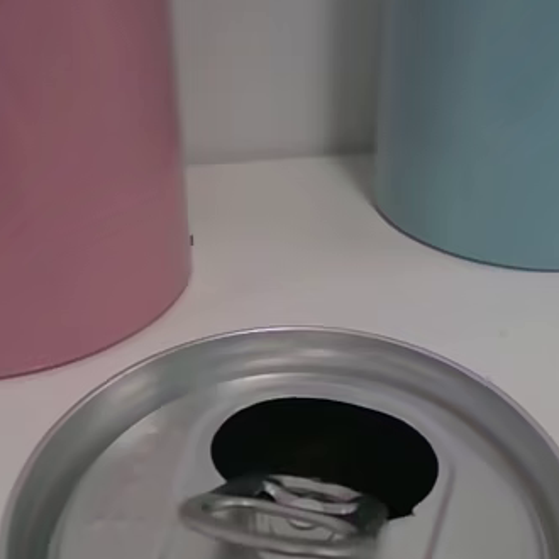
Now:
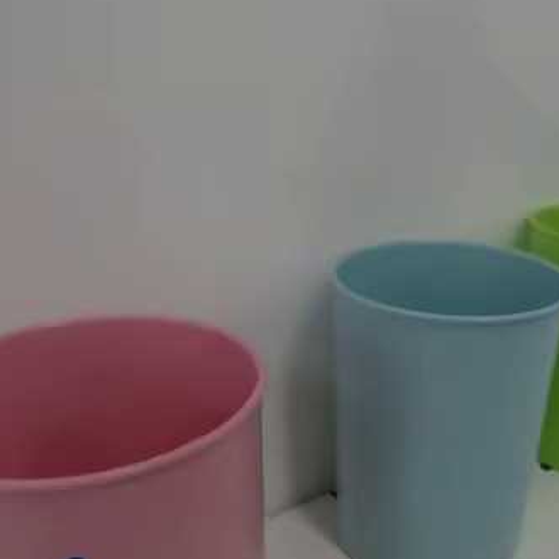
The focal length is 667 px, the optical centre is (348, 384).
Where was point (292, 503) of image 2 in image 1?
[324, 150]
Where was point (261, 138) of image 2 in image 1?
out of view
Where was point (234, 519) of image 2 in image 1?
out of view
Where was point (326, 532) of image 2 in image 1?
[357, 183]
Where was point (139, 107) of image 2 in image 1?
out of view
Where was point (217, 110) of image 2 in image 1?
out of view
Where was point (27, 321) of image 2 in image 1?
out of view
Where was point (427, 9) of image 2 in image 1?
out of view
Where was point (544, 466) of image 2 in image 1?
out of view
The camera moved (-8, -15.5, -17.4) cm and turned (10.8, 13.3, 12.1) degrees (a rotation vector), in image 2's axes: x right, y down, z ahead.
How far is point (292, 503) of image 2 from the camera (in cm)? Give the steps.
Same point in image 1: (324, 150)
Lens distortion: small
Without the rotation = (324, 150) rotated by (-10.8, -13.3, -12.1) degrees = (134, 303)
Shift in y = 303 - 503 = -200 px
Pixels from centre = 303 - 384 = -81 px
Depth = (focal length * move down - pixels from centre * move ahead) / shift = (667 * (-15.5) - (-81) * (-17.4)) / (-200) = (-10338.5 - 1409.4) / (-200) = -11747.9 / (-200) = 58.7 cm
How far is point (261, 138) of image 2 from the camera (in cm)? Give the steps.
Same point in image 1: out of view, so can't triangulate
Estimated depth ~ 44.0 cm
